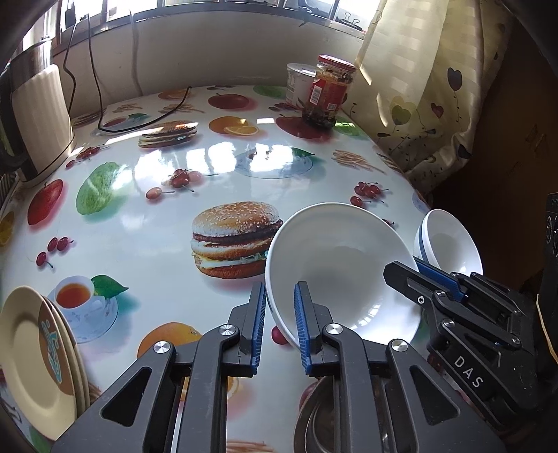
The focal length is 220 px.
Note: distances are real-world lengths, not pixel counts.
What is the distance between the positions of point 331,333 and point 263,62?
0.574 meters

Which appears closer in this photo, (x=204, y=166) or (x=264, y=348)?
(x=264, y=348)

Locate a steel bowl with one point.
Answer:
(321, 417)

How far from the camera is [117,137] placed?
254 mm

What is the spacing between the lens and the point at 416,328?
0.109 metres

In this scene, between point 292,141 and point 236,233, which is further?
point 292,141

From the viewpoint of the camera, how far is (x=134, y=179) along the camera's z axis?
0.702 ft

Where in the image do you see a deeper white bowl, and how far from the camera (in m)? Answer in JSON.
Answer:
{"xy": [450, 240], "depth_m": 0.202}

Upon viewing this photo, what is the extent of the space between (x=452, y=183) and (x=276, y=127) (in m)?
0.833

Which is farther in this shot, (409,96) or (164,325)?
(409,96)

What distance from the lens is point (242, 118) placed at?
32.8cm

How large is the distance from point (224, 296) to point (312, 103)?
334 mm

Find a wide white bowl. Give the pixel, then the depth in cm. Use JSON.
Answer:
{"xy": [342, 271], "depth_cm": 15.5}

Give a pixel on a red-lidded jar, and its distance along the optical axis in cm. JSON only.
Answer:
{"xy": [329, 91], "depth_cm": 28.7}

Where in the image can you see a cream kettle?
(38, 115)

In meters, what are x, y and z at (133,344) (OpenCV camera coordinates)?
(-0.117, 0.090, 0.127)

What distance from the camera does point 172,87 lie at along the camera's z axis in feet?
1.260

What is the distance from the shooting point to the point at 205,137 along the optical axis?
27.9 centimetres

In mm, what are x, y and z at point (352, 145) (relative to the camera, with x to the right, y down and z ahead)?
(134, -159, 345)

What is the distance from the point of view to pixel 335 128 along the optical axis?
1.220 feet

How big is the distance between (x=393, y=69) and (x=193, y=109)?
455mm

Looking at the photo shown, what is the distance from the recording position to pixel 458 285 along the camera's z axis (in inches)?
4.26
